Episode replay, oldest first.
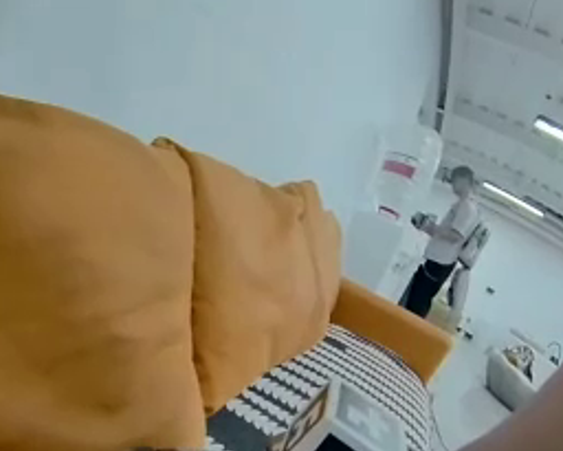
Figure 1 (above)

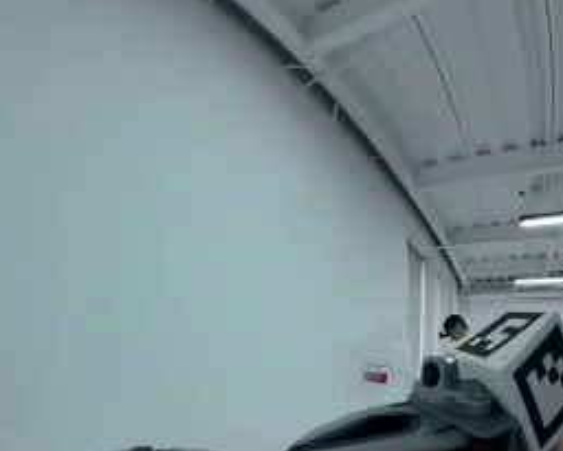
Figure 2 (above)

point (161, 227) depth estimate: 104.1 cm
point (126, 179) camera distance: 96.0 cm
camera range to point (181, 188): 115.3 cm
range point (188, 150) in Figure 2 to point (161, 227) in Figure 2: 34.1 cm
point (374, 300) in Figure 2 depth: 261.8 cm
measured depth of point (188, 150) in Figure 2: 122.1 cm
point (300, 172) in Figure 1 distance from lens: 111.7 cm
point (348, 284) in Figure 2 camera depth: 223.0 cm
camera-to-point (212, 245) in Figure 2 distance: 122.9 cm
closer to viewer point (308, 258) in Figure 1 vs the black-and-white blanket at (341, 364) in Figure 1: point (308, 258) in Figure 1
